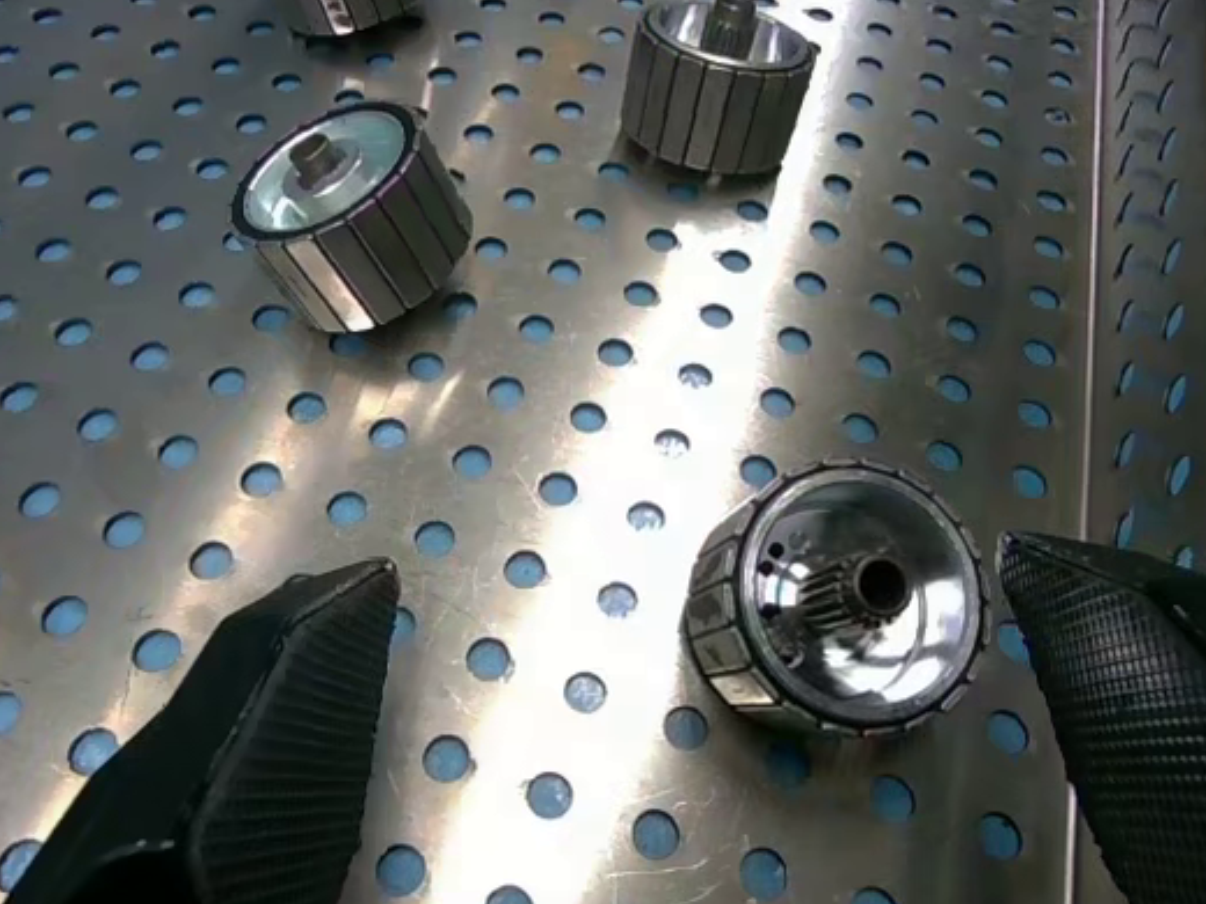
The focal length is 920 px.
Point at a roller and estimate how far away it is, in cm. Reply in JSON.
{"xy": [838, 599], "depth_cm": 10.5}
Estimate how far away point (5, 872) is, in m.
0.11
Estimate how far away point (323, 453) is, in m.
0.14
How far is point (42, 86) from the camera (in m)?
0.18
